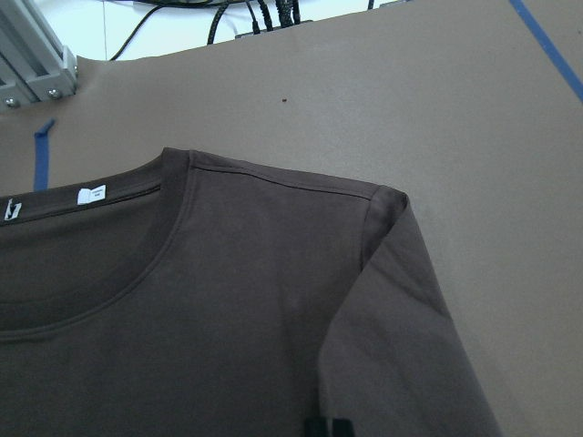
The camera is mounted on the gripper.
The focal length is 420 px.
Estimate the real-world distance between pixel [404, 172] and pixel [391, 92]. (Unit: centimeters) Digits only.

7.4

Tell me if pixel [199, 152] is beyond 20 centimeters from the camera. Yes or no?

yes

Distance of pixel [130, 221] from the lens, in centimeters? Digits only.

28.5

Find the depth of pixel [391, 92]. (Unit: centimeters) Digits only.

32.5

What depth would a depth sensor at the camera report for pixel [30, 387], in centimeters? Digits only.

23.8

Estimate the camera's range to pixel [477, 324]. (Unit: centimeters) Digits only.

24.2

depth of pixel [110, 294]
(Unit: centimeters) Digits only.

26.2

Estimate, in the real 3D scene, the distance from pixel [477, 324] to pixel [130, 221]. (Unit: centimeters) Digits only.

22.8

